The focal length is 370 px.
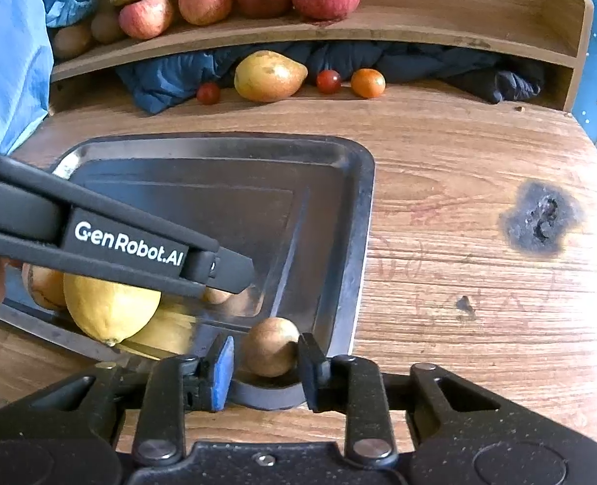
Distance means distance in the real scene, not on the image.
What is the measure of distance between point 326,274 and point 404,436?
0.102 metres

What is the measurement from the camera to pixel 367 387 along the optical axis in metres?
0.081

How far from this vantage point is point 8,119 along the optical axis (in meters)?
0.333

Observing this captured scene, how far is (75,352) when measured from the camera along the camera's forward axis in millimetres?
188

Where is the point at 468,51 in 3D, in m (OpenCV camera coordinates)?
(0.176, -0.193, 0.308)

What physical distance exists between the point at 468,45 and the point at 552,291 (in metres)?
0.245

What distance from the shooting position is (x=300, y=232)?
23.5cm

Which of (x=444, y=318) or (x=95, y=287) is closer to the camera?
(x=95, y=287)

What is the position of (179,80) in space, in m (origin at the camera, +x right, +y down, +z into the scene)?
(-0.129, -0.183, 0.366)

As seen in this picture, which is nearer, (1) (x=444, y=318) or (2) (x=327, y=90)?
(1) (x=444, y=318)

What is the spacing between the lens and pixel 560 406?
0.464ft

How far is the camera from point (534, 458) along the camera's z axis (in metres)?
0.047

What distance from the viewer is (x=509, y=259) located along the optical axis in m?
0.204

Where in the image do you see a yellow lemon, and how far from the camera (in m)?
(109, 307), 0.163 m

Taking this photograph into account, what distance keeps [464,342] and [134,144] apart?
1.013 feet

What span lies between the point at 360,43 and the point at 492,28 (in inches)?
5.86

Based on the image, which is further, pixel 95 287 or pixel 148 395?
pixel 95 287

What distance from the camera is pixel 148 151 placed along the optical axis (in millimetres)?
306
